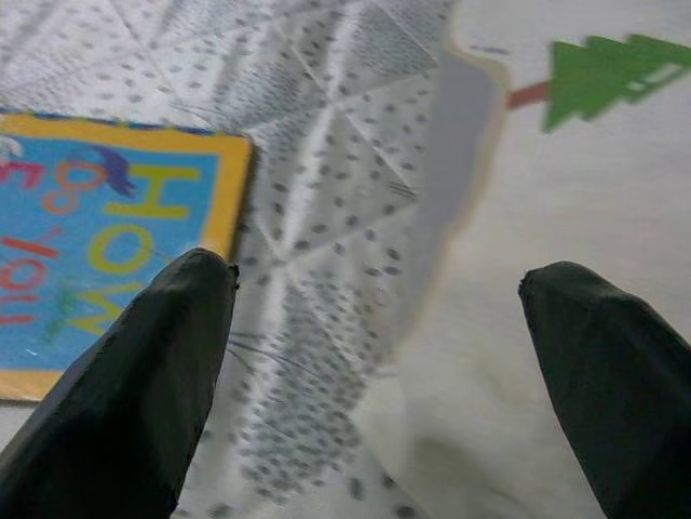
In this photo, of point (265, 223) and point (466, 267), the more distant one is point (265, 223).
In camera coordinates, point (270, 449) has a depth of 202 millimeters.
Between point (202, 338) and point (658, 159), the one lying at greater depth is point (658, 159).
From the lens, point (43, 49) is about 320 millimeters away.
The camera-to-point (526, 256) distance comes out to 145 millimeters.
